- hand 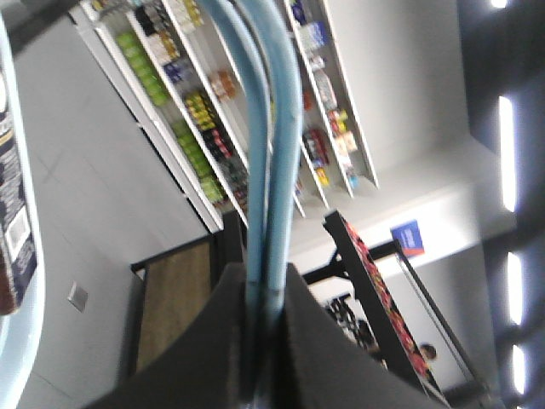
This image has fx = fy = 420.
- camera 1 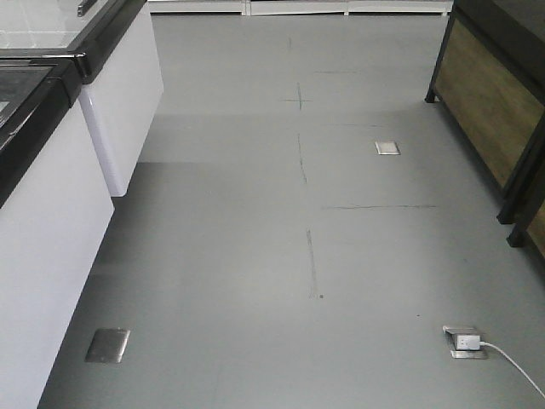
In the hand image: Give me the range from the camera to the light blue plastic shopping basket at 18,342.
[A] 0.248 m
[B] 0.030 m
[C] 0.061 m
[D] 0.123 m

A

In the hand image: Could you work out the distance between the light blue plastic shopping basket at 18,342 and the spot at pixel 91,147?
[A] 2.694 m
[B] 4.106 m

A

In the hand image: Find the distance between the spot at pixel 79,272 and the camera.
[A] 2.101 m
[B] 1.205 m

A

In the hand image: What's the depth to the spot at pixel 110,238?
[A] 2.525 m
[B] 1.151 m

A

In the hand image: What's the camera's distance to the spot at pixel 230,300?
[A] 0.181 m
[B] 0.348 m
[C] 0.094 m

C

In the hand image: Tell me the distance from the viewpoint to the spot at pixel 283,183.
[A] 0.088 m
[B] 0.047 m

A

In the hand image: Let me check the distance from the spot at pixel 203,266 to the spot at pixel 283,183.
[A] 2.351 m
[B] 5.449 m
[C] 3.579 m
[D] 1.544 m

A

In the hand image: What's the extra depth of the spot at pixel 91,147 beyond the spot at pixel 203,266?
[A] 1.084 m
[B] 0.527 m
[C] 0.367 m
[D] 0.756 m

C

